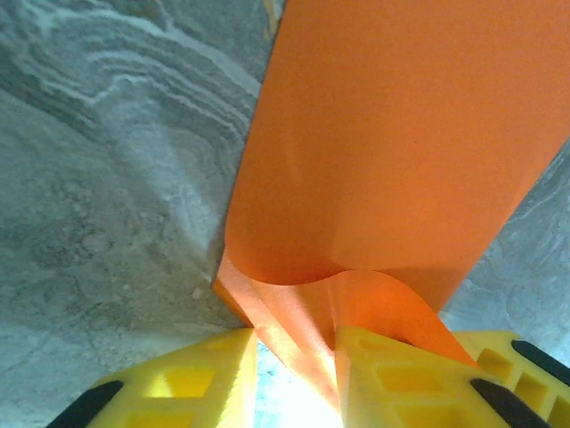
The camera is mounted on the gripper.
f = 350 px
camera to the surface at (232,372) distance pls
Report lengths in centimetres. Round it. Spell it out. Seven centimetres.
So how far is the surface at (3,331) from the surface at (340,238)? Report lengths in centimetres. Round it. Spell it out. Seven centimetres.
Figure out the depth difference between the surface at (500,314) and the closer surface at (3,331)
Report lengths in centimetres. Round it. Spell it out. Eleven centimetres.
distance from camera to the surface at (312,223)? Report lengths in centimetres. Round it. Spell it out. Eight centimetres.
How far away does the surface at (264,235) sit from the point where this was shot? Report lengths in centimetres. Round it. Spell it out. Eight centimetres.
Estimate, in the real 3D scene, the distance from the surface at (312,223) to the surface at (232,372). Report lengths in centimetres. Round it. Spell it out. Four centimetres.
